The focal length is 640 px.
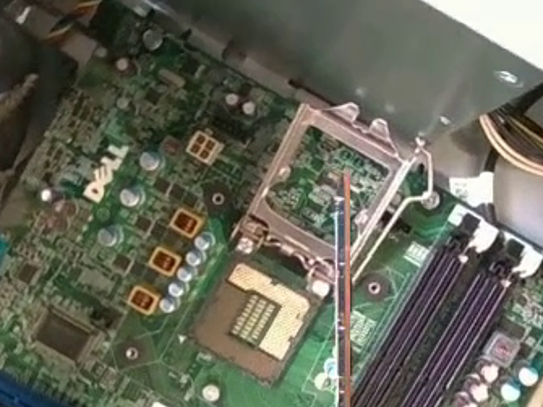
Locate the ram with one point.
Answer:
(342, 321)

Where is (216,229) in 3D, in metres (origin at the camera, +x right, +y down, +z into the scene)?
(-0.023, 0.011, 0.270)

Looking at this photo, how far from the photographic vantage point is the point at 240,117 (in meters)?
0.270

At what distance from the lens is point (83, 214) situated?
27.3 cm

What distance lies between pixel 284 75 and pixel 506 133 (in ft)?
0.308

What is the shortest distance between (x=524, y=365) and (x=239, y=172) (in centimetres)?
14.4

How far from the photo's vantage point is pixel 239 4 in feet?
0.682

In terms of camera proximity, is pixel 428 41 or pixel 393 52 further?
pixel 393 52

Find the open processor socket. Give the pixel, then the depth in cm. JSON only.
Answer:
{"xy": [265, 315], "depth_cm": 26.8}

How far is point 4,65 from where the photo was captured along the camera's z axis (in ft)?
0.606

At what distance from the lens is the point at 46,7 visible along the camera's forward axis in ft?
0.788

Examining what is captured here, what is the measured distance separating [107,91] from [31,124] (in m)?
0.063

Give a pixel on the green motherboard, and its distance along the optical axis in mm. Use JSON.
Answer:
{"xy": [119, 274], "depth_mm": 271}

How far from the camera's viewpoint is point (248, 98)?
0.270 metres

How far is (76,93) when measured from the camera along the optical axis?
27.4 cm

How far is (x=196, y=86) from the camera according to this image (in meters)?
0.271

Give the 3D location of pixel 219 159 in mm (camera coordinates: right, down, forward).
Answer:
(-21, -18, 270)

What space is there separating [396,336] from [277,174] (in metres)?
0.082

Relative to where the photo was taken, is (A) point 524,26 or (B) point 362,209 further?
(B) point 362,209

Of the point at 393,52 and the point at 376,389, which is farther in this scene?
the point at 376,389
